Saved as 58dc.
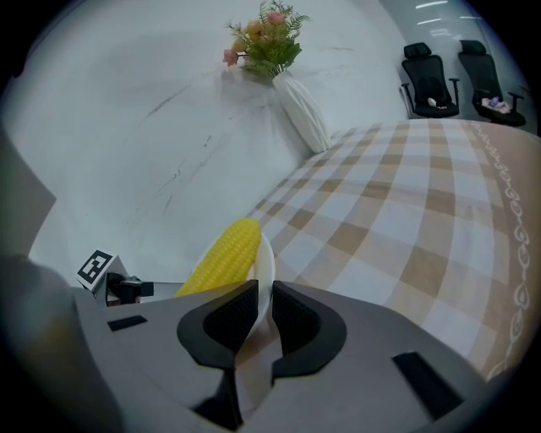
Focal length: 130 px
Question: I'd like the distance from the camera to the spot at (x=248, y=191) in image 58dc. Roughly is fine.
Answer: Roughly 30 centimeters

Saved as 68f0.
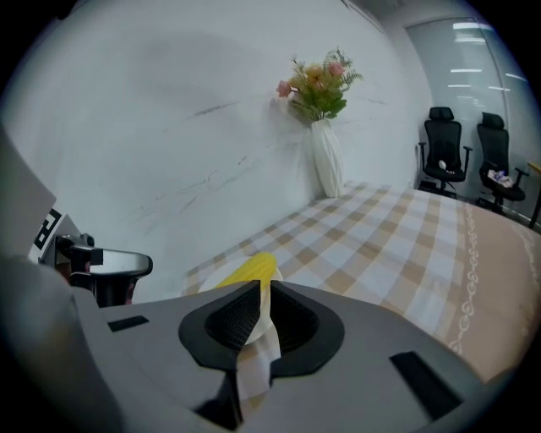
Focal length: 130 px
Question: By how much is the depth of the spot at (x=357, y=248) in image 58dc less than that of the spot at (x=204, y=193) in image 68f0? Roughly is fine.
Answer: 16 centimeters

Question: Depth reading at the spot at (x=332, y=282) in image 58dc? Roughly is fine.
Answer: Roughly 9 centimeters

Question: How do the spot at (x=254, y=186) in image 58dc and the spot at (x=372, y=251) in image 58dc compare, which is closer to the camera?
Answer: The spot at (x=372, y=251) in image 58dc

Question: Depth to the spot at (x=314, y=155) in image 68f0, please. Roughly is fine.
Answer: Roughly 33 centimeters

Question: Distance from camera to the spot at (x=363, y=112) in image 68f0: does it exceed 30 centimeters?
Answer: Yep

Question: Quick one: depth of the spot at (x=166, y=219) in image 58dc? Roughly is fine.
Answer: Roughly 23 centimeters

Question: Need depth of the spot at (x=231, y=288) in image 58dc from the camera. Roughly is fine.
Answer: Roughly 9 centimeters

